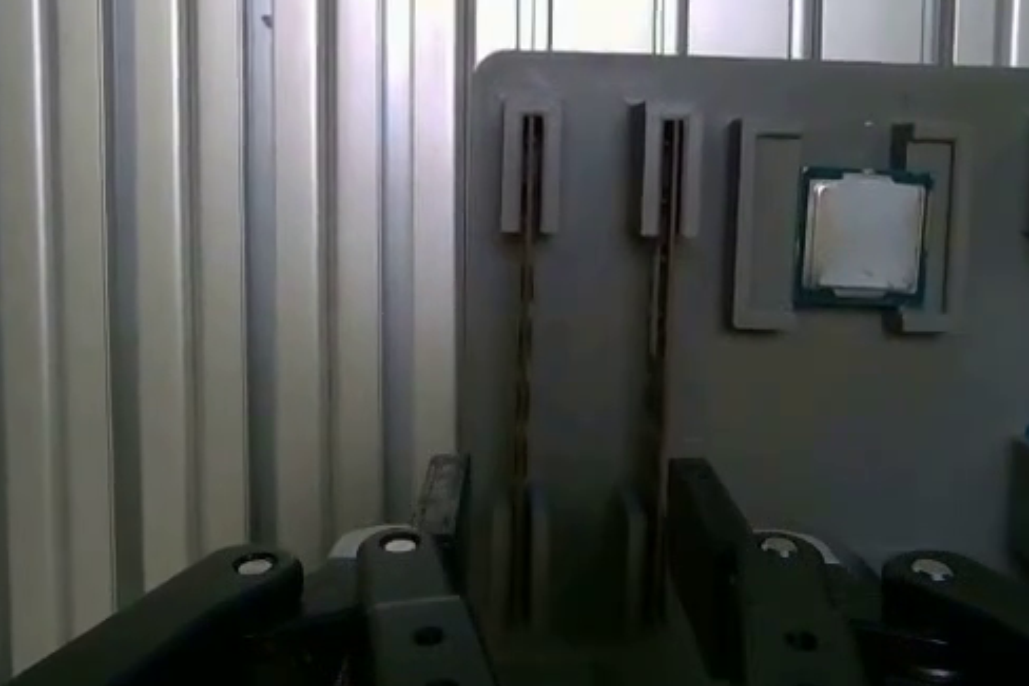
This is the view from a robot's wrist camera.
gripper opening for the square silver chip at (863, 218) (cm) ... 3.2
